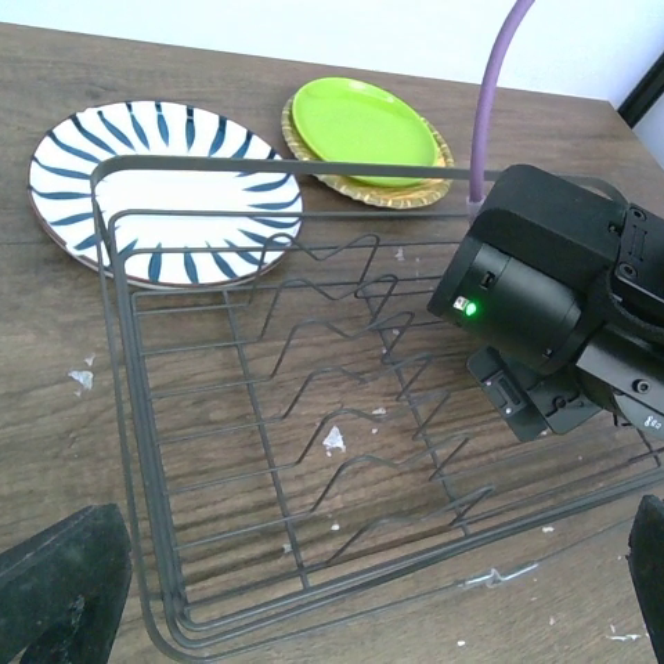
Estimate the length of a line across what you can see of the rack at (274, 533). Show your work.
Physical size: about 27.9 cm
Edges: (376, 166), (429, 595)
Size in the image = sqrt((429 - 376)^2 + (595 - 166)^2) = 432 px
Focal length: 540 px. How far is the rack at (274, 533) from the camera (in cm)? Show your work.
Distance = focal length * physical size / size in the image = 540 * 27.9 / 432 = 34.9 cm
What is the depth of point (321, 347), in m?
0.407
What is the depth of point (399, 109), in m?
0.573
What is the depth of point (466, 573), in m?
0.350
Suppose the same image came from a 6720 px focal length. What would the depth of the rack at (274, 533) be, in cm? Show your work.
Distance = focal length * physical size / size in the image = 6720 * 27.9 / 432 = 434.0 cm
